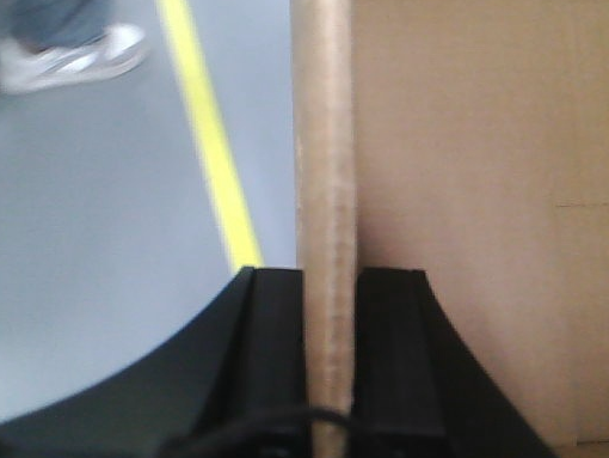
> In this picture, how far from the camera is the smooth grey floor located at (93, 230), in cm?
around 113.0 centimeters
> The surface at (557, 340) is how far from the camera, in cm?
around 31.0 centimeters
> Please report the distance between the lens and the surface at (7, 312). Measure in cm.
around 107.4 centimeters
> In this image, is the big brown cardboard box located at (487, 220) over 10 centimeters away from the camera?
yes
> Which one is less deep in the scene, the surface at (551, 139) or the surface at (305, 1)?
the surface at (305, 1)
